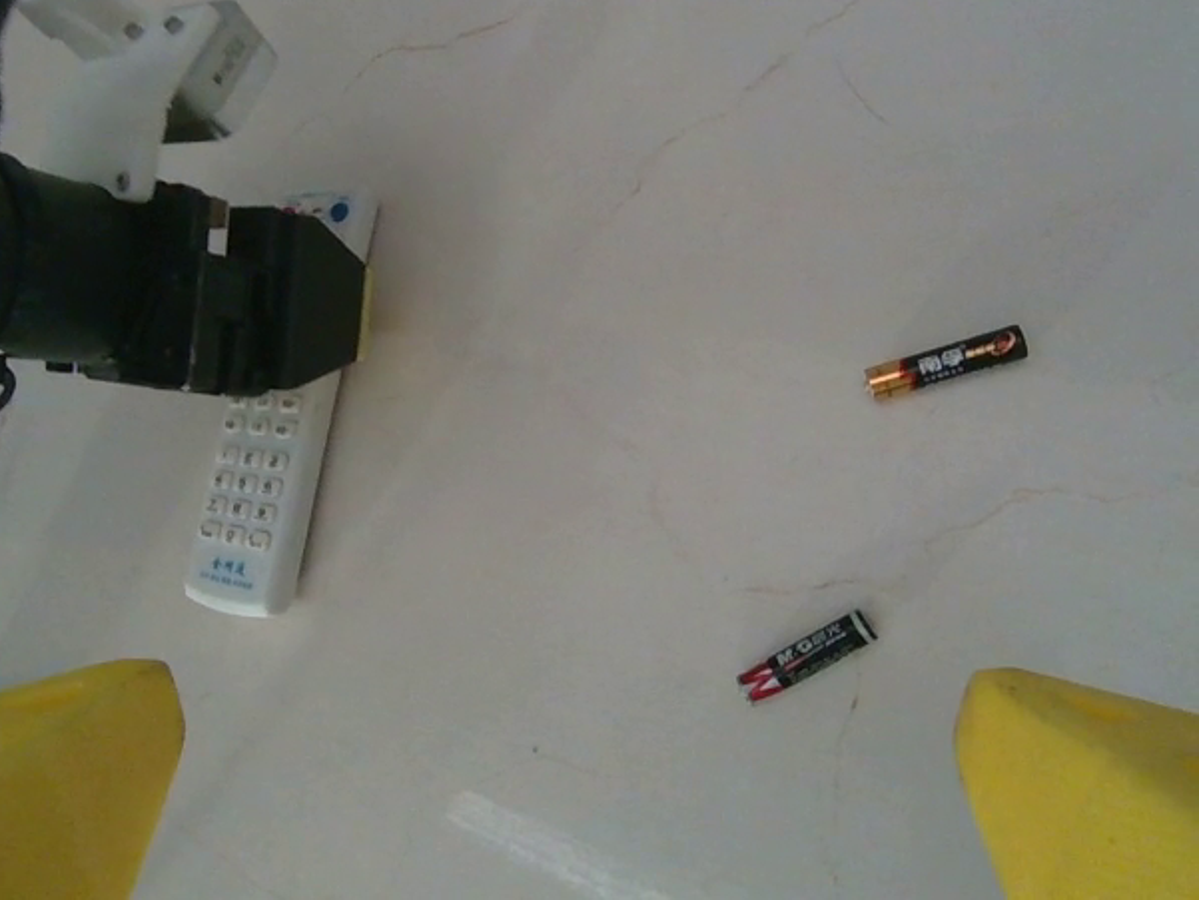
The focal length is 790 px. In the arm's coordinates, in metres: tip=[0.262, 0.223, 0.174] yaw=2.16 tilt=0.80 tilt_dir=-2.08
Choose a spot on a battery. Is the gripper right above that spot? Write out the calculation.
Battery: at (846, 635)
Going straight down, the gripper lands at: (785, 645)
Error right in the picture ≈ 0.017 m
Error up in the picture ≈ 0.003 m
Picture right, in the arm's axes = (cos(yaw), sin(yaw)) = (cos(2.16), sin(2.16)) = (-0.556, 0.831)
Picture up, in the arm's axes = (-sin(yaw), cos(yaw)) = (-0.831, -0.556)
Move = error right × picture right + error up × picture up = 0.017 × (-0.556, 0.831) + 0.003 × (-0.831, -0.556) = (-0.012, 0.012) m
Goal = tip + move = (0.262, 0.223) + (-0.012, 0.012) = (0.250, 0.235) m
Length of the move = √((-0.012)² + 0.012²) = 0.017 m
Lined up (within 0.02 m)? 0.017 < 0.02, so yes
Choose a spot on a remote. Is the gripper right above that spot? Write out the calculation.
Remote: at (256, 515)
Going straight down, the gripper lands at: (785, 645)
Error right in the picture ≈ -0.212 m
Error up in the picture ≈ 0.046 m
Picture right, in the arm's axes = (cos(yaw), sin(yaw)) = (cos(2.16), sin(2.16)) = (-0.556, 0.831)
Picture up, in the arm's axes = (-sin(yaw), cos(yaw)) = (-0.831, -0.556)
Move = error right × picture right + error up × picture up = -0.212 × (-0.556, 0.831) + 0.046 × (-0.831, -0.556) = (0.080, -0.202) m
Goal = tip + move = (0.262, 0.223) + (0.080, -0.202) = (0.342, 0.021) m
Length of the move = √(0.080² + (-0.202)²) = 0.217 m
Lined up (within 0.02 m)? 0.217 ≥ 0.02, so no
